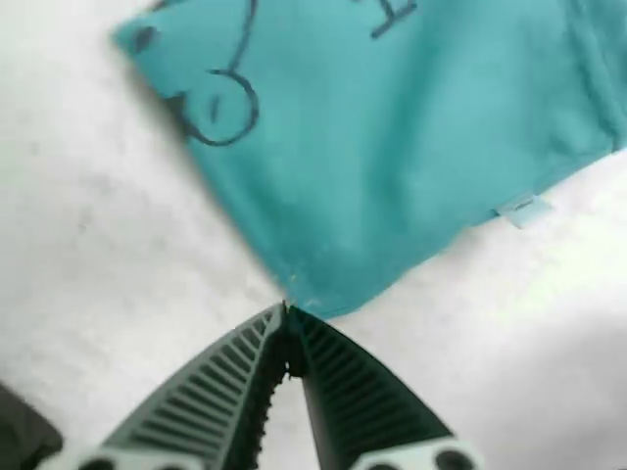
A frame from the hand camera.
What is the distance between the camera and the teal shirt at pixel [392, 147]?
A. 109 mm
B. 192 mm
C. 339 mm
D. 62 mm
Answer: B. 192 mm
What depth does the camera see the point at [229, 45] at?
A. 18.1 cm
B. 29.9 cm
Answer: A. 18.1 cm
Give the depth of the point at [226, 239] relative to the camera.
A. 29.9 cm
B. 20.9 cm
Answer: B. 20.9 cm
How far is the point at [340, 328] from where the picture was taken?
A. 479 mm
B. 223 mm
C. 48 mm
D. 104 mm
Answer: B. 223 mm
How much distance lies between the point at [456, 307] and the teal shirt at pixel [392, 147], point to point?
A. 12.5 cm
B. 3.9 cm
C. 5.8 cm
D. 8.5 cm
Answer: D. 8.5 cm
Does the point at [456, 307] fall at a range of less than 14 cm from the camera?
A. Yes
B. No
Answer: B. No
